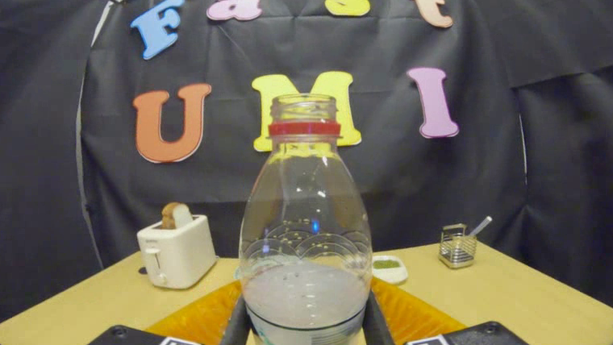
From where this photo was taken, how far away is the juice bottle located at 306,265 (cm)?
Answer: 9.1
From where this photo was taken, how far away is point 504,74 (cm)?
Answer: 80.0
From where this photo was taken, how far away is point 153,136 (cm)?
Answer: 82.1
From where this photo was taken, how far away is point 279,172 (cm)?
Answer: 10.2
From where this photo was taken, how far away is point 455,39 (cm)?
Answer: 81.2
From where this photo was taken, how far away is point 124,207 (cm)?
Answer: 80.2
